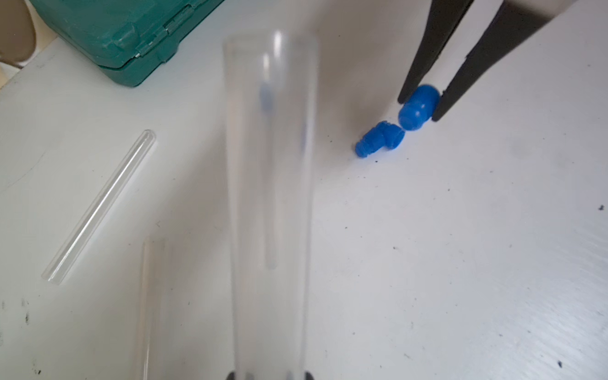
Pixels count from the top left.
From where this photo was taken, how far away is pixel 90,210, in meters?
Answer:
about 0.259 meters
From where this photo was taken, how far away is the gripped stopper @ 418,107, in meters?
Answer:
about 0.218 meters
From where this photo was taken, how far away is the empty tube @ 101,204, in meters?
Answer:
about 0.261 meters
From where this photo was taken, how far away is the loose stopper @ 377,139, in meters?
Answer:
about 0.253 meters
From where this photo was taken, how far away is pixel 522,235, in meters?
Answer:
about 0.221 meters
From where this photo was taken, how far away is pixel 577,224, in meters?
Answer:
about 0.222 meters
